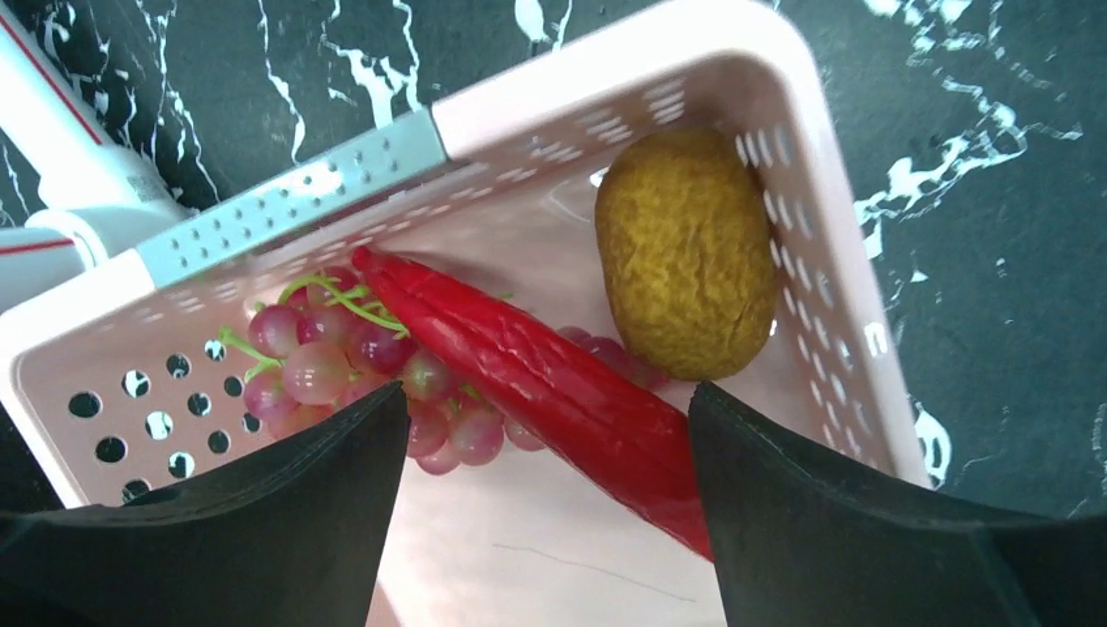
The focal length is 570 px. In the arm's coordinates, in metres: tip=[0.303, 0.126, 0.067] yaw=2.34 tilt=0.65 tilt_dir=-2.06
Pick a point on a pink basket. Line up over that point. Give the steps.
Pink basket: at (524, 561)
Where the gripper would land: (547, 391)
Offset right in the image ~ -0.022 m
Offset up in the image ~ -0.097 m
Image right, in the arm's axes = (cos(yaw), sin(yaw)) = (cos(2.34), sin(2.34)) = (-0.696, 0.718)
Image up, in the arm's axes = (-sin(yaw), cos(yaw)) = (-0.718, -0.696)
Move = offset right * image right + offset up * image up = -0.022 * (-0.696, 0.718) + (-0.097) * (-0.718, -0.696) = (0.085, 0.052) m
Goal = tip + move = (0.303, 0.126) + (0.085, 0.052) = (0.388, 0.178) m
Distance to move = sqrt(0.085**2 + 0.052**2) = 0.100 m
Lined up before moving (within 0.02 m)? 0.100 >= 0.02, so no
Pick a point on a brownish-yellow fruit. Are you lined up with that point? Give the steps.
Brownish-yellow fruit: at (682, 225)
Where the gripper would land: (547, 391)
Offset right in the image ~ 0.032 m
Offset up in the image ~ 0.044 m
Image right, in the arm's axes = (cos(yaw), sin(yaw)) = (cos(2.34), sin(2.34)) = (-0.696, 0.718)
Image up, in the arm's axes = (-sin(yaw), cos(yaw)) = (-0.718, -0.696)
Move = offset right * image right + offset up * image up = 0.032 * (-0.696, 0.718) + 0.044 * (-0.718, -0.696) = (-0.054, -0.008) m
Goal = tip + move = (0.303, 0.126) + (-0.054, -0.008) = (0.249, 0.118) m
Distance to move = sqrt((-0.054)**2 + (-0.008)**2) = 0.055 m
Lined up (within 0.02 m)? 0.055 >= 0.02, so no
